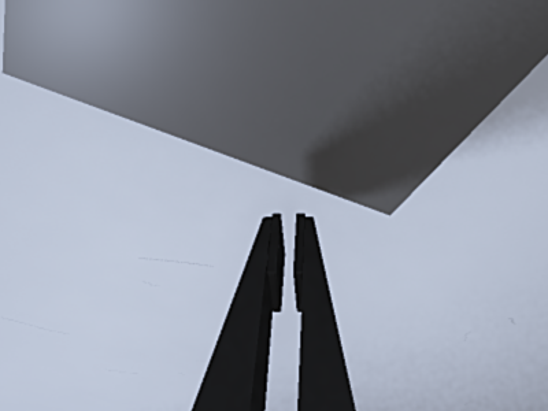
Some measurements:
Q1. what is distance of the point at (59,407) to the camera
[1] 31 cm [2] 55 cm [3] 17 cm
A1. [1]

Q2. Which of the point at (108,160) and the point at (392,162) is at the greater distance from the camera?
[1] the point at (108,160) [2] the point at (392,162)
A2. [1]

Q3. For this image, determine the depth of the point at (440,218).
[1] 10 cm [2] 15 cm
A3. [2]

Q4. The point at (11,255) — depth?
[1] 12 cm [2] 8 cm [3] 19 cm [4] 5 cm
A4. [3]

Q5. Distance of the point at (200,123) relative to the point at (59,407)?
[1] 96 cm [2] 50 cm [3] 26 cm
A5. [3]

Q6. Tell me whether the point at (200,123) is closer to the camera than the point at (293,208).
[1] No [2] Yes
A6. [2]

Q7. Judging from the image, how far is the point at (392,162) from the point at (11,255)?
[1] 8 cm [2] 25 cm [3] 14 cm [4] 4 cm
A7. [3]

